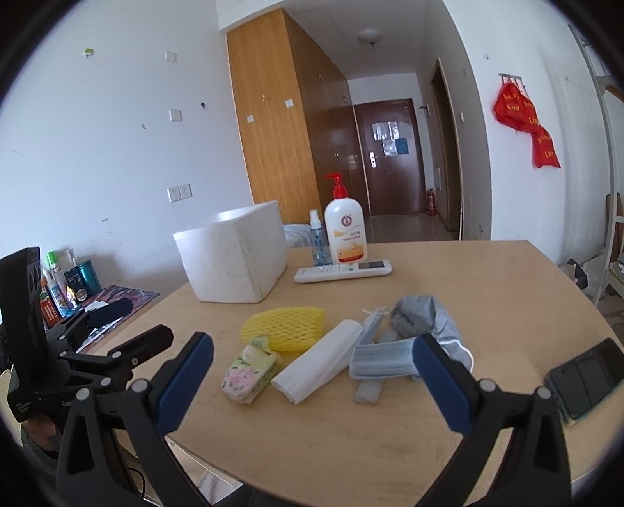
### i need the depth for the spot at (381, 69)
I need it in centimetres. Leave out the unit.
273.1

### i need the depth for the spot at (374, 126)
I need it in centimetres. Leave out the unit.
346.1

### i need the depth for the spot at (270, 107)
I need it in centimetres. Leave out the unit.
155.5

### i need the depth for the spot at (183, 302)
I need it in centimetres. Leave out the unit.
49.4

### i need the depth for the spot at (163, 175)
I need it in centimetres. Leave out the unit.
110.9

### i need the depth for the spot at (420, 392)
I need it in centimetres. Leave out the unit.
19.8

### Checking: how far is the spot at (282, 438) from my camera right now, in centimetres? Leave out the unit.
17.9

### Measure the straight-line distance from the spot at (381, 69) to the spot at (374, 126). I need it in centimetres. Leave out the unit.
107.3

